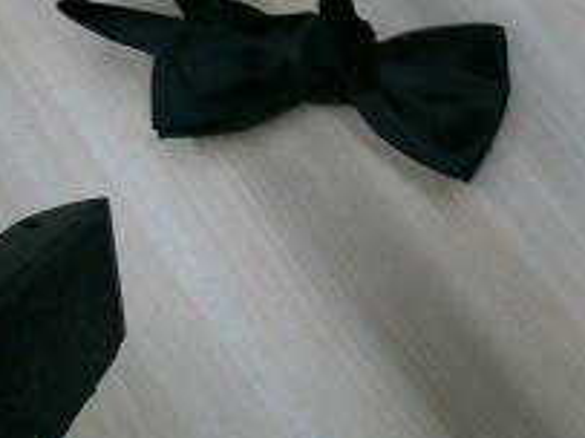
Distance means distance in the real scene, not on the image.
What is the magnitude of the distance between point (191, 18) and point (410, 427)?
132 mm

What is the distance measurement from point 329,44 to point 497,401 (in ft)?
0.340

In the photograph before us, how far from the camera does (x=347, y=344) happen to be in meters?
0.173

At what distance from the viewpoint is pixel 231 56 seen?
0.578 feet

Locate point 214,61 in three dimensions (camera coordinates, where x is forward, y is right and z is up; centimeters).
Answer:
(17.8, -2.1, 4.4)

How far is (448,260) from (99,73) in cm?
12.1

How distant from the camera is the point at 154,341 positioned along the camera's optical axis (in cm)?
18.5

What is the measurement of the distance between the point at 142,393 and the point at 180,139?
7.3cm

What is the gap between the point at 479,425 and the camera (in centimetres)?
16.3

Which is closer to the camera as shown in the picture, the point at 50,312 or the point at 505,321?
the point at 50,312

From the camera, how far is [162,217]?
0.189 metres

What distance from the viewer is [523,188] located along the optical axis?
168 millimetres

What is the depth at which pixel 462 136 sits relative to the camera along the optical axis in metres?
0.166

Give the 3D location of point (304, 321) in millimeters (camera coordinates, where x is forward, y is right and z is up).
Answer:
(176, 4, -28)

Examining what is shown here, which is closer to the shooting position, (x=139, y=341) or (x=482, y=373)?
(x=482, y=373)

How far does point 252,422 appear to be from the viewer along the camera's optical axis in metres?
0.176

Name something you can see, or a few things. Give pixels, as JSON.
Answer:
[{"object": "bow tie", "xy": [335, 73]}]
